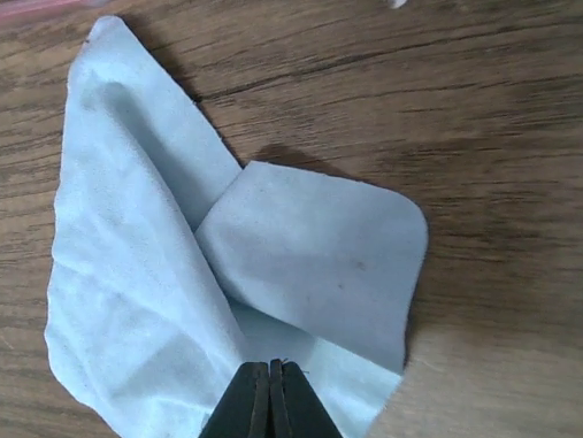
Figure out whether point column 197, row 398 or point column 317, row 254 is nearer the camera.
point column 317, row 254
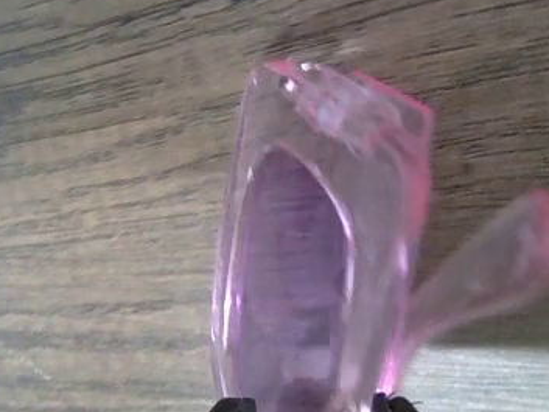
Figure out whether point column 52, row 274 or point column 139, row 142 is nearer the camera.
point column 139, row 142
